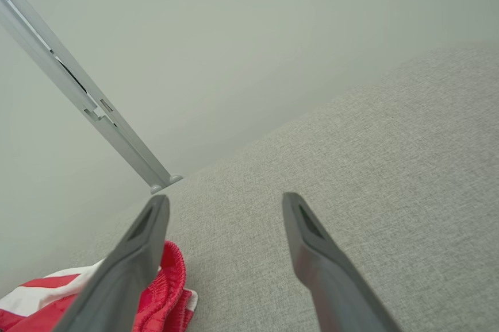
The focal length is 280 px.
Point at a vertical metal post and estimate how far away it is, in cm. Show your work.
Position in the image: (93, 99)
Edge pixels: (57, 87), (81, 66)
Size in the image = sqrt((81 - 57)^2 + (87 - 66)^2) = 32 px
True size ≈ 7.6 cm
Depth = focal length * true size / size in the image = 280 * 7.6 / 32 = 66.5 cm
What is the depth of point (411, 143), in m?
0.255
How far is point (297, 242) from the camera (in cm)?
8.8
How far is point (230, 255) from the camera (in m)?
0.265
